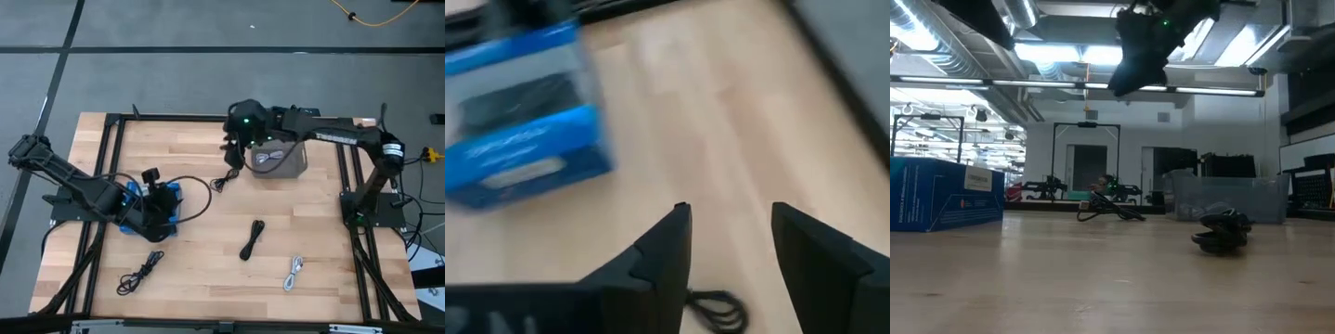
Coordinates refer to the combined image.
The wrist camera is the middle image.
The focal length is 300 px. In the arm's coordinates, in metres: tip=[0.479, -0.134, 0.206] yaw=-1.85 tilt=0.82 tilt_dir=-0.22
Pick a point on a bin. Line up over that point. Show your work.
Bin: pixel (527, 135)
Spot straight below the gripper: (731, 280)
Error right in the picture ≈ -0.201 m
Error up in the picture ≈ 0.130 m
Picture right, in the arm's axes = (cos(yaw), sin(yaw)) = (cos(-1.85), sin(-1.85)) = (-0.276, -0.961)
Picture up, in the arm's axes = (-sin(yaw), cos(yaw)) = (0.961, -0.276)
Move = error right × picture right + error up × picture up = -0.201 × (-0.276, -0.961) + 0.130 × (0.961, -0.276) = (0.180, 0.157) m
New position = tip + move = (0.479, -0.134) + (0.180, 0.157) = (0.659, 0.023) m
Distance to move = √(0.180² + 0.157²) = 0.239 m
Lined up to begin with (within 0.02 m)? 0.239 ≥ 0.02, so no
